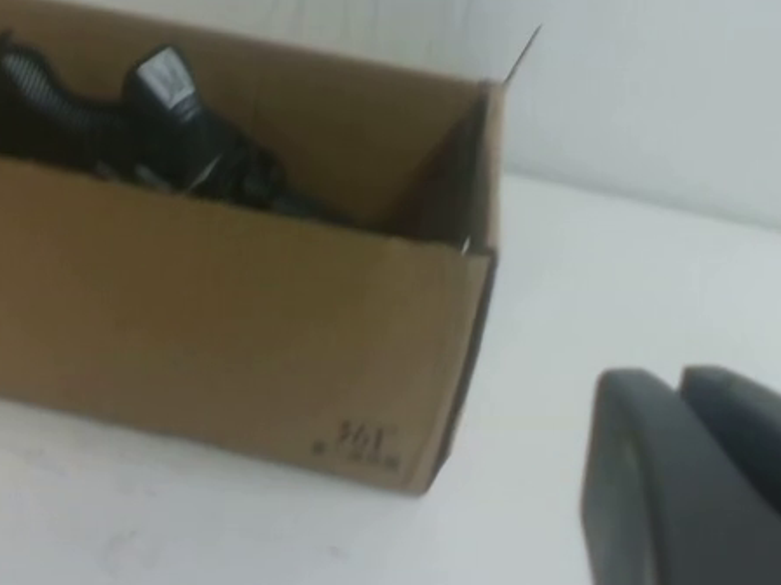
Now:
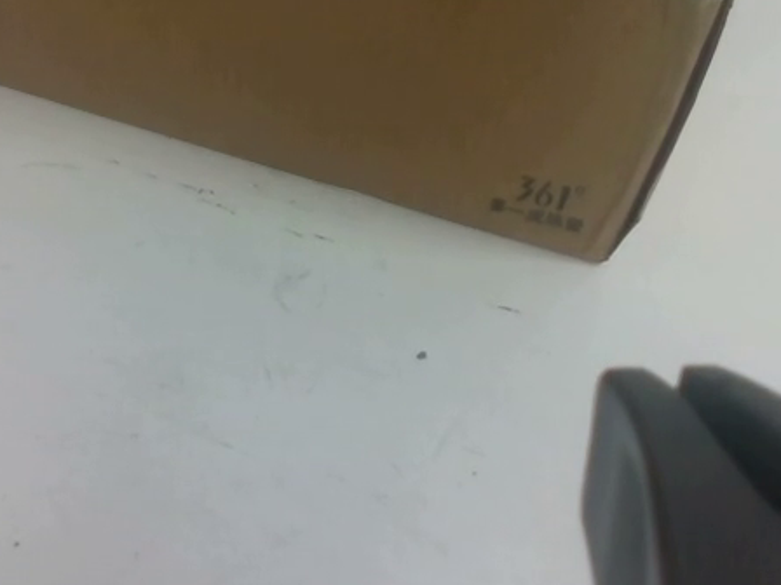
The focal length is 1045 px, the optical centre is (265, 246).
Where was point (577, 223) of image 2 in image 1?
[394, 461]
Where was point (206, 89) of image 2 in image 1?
[32, 353]
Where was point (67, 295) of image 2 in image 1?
out of view
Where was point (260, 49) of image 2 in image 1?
[83, 314]
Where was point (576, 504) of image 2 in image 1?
out of view
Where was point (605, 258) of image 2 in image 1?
[425, 490]
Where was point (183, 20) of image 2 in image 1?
[7, 290]
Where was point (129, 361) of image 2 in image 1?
out of view
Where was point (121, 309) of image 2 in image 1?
out of view
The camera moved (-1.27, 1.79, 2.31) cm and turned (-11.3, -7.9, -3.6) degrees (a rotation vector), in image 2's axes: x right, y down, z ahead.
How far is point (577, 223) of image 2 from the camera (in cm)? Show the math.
Same point in image 1: (394, 461)
Lens distortion: small
Corrected for the turn = (394, 461) rotated by (11.3, 7.9, 3.6) degrees = (532, 267)
Shift in x = 532 - 577 = -45 px
Pixels from centre = 532 - 265 = 267 px
Depth = (focal length × move right - pixels from centre × move ahead) / shift = (1045 × (-1.27) - 267 × 2.31) / (-45) = (-1327.15 - 616.77) / (-45) = -1943.92 / (-45) = 43.2 cm
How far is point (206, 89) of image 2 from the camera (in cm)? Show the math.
Same point in image 1: (32, 353)
Lens distortion: small
Corrected for the turn = (32, 353) rotated by (11.3, 7.9, 3.6) degrees = (180, 136)
Shift in y = 136 - 89 = 47 px
Pixels from centre = 136 - 246 = -110 px
Depth = (focal length × move down - pixels from centre × move ahead) / shift = (1045 × 1.79 - (-110) × 2.31) / 47 = (1870.55 - (-254.1)) / 47 = 2124.65 / 47 = 45.2 cm
